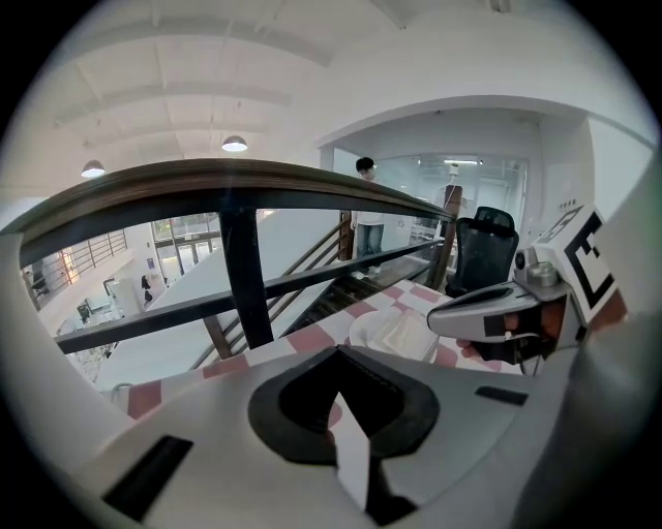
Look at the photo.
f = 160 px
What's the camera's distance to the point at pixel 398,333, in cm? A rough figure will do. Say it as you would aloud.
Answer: Seventeen centimetres.
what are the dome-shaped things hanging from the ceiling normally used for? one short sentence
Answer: they're lamps used to light up the room.
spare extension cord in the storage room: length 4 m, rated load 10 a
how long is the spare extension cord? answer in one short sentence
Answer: the spare extension cord is 4 m long.
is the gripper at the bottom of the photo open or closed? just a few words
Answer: it looks open
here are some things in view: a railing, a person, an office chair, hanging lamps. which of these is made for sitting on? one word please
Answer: chair
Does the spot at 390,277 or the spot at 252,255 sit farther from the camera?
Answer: The spot at 390,277.
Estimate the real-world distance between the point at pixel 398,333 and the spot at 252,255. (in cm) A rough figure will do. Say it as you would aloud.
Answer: Twenty-five centimetres.
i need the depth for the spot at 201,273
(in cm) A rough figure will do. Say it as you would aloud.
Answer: One hundred thirty-four centimetres.
